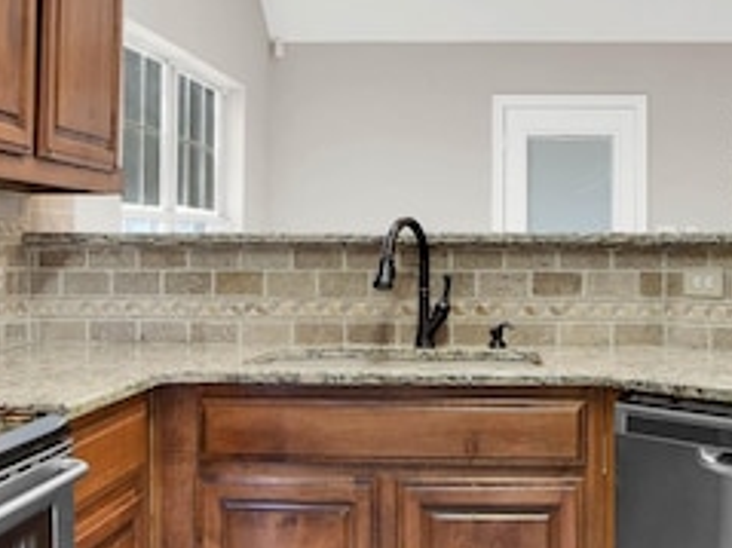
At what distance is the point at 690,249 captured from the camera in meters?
2.56

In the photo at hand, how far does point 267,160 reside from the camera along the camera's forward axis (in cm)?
597

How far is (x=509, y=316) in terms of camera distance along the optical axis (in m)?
2.65

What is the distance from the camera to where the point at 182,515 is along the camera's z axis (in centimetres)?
220

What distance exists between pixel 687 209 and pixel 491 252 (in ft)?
11.8

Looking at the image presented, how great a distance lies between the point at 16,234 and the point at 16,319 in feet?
0.74

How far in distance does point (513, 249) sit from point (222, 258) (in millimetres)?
786

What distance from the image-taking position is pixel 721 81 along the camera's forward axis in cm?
588

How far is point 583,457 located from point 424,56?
14.0ft

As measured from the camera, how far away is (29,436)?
1.55 metres

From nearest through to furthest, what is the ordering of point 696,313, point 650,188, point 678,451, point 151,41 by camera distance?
point 678,451, point 696,313, point 151,41, point 650,188

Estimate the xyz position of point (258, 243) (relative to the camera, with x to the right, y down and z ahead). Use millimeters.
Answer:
(-280, -82, 2710)

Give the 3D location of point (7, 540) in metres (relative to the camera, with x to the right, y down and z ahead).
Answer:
(-0.52, 0.39, 1.50)

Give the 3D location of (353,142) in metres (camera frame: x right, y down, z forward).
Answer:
(-0.06, -0.79, 6.03)

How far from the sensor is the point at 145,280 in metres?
2.77

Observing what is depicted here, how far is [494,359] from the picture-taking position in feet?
8.26

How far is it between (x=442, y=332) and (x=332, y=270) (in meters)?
0.34

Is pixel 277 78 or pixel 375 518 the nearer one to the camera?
pixel 375 518

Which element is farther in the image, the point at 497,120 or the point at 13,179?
the point at 497,120

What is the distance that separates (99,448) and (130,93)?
230 centimetres

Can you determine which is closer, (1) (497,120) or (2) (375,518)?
(2) (375,518)

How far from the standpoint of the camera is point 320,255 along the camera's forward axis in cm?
271

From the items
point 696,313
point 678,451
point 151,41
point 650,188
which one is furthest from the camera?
point 650,188
